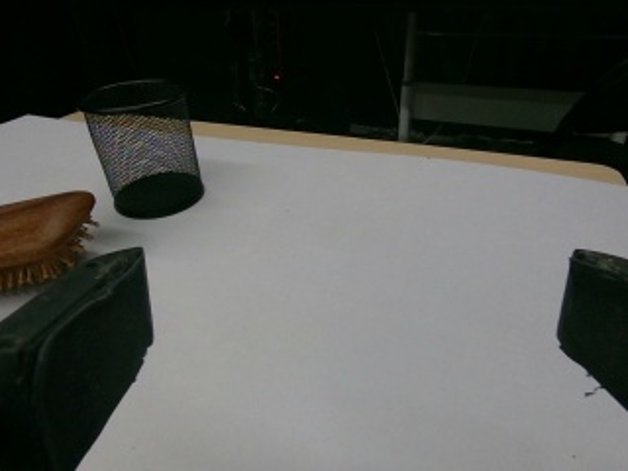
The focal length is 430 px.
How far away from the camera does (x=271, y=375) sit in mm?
229

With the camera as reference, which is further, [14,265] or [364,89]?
[364,89]

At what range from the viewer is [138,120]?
32.7cm

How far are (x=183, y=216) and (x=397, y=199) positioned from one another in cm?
18.9

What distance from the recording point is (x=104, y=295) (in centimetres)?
7.0

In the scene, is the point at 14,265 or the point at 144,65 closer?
the point at 14,265

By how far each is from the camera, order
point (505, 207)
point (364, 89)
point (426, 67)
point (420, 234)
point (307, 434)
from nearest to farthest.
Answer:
1. point (307, 434)
2. point (420, 234)
3. point (505, 207)
4. point (426, 67)
5. point (364, 89)

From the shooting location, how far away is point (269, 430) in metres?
0.203

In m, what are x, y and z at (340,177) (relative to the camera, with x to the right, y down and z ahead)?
(0.026, -0.057, 0.423)

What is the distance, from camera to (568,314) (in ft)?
0.291

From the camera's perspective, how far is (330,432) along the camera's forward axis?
7.91 inches

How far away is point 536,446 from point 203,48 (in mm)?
1728

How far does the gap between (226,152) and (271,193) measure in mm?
122

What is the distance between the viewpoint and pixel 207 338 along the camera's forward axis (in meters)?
0.253

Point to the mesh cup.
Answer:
(144, 148)

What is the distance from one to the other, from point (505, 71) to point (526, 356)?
5.784 feet

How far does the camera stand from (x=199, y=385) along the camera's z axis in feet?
0.740

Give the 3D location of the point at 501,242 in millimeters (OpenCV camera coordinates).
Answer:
(141, 5, 320)
